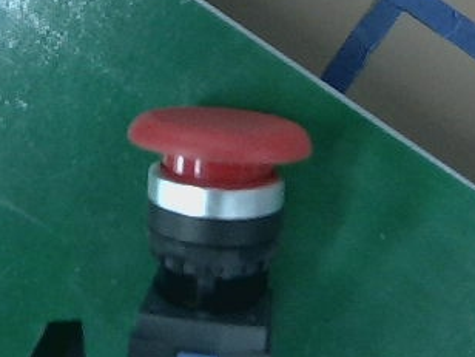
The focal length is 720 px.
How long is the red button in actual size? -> Roughly 4 centimeters.
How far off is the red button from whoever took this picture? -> Roughly 16 centimeters.
